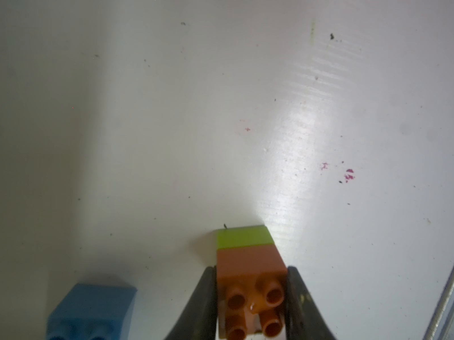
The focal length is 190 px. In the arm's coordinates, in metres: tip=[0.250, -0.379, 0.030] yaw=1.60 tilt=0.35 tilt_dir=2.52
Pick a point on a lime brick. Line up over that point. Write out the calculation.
Lime brick: at (243, 240)
Where the gripper would land: (251, 276)
Error right in the image ≈ -0.002 m
Error up in the image ≈ 0.014 m
Image right, in the arm's axes = (cos(yaw), sin(yaw)) = (cos(1.60), sin(1.60)) = (-0.029, 1.000)
Image up, in the arm's axes = (-sin(yaw), cos(yaw)) = (-1.000, -0.029)
Move = error right × image right + error up × image up = -0.002 × (-0.029, 1.000) + 0.014 × (-1.000, -0.029) = (-0.014, -0.002) m
Target = tip + move = (0.250, -0.379) + (-0.014, -0.002) = (0.236, -0.381) m
Length of the move = √((-0.014)² + (-0.002)²) = 0.014 m
Already lined up (within 0.02 m)? 0.014 < 0.02, so yes
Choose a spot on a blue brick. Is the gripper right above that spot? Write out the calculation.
Blue brick: at (91, 309)
Where the gripper would land: (251, 276)
Error right in the image ≈ -0.076 m
Error up in the image ≈ -0.012 m
Image right, in the arm's axes = (cos(yaw), sin(yaw)) = (cos(1.60), sin(1.60)) = (-0.029, 1.000)
Image up, in the arm's axes = (-sin(yaw), cos(yaw)) = (-1.000, -0.029)
Move = error right × image right + error up × image up = -0.076 × (-0.029, 1.000) + (-0.012) × (-1.000, -0.029) = (0.014, -0.076) m
Target = tip + move = (0.250, -0.379) + (0.014, -0.076) = (0.264, -0.455) m
Length of the move = √(0.014² + (-0.076)²) = 0.077 m
Lined up (within 0.02 m)? 0.077 ≥ 0.02, so no
